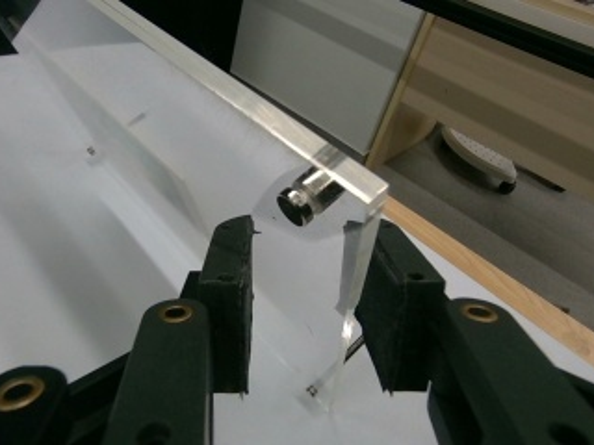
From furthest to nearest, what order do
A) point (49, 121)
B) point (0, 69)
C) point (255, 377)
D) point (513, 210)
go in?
point (513, 210)
point (0, 69)
point (49, 121)
point (255, 377)

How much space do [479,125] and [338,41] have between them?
1.863ft

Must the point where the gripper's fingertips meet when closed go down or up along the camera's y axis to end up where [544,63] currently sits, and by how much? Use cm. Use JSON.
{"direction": "up", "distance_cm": 44.3}

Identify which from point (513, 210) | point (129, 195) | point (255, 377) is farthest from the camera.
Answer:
point (513, 210)

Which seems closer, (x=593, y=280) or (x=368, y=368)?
(x=368, y=368)

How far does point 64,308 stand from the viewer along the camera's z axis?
26.8 cm

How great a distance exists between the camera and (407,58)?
1353 mm

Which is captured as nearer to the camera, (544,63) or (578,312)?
(544,63)

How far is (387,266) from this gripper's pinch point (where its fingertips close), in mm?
33

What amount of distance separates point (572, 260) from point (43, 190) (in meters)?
1.736

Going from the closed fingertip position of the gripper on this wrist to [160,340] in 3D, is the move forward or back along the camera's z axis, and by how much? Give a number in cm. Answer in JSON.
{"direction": "back", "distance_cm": 5.0}

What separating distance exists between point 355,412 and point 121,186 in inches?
11.01

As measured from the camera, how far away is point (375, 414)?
271 mm

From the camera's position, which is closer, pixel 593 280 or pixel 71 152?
pixel 71 152

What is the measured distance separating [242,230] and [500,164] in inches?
73.91

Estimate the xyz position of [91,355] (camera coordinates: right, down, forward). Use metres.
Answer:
(-0.132, 0.086, 0.250)

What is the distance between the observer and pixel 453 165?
1866 mm

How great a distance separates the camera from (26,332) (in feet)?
0.816

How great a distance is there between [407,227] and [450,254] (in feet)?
0.169

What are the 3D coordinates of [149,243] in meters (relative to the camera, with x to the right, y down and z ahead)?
(-0.123, 0.018, 0.329)

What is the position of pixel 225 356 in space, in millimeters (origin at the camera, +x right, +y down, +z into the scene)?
(-14, 27, 81)

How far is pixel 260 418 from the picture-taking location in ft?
0.820

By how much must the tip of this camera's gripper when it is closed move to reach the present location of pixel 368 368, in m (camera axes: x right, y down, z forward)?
(0.050, 0.099, 0.183)

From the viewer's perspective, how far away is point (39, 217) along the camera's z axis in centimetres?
32.0

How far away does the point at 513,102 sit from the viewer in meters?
1.242

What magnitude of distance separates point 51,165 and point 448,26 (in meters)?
1.251

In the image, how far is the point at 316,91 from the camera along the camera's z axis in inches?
63.59
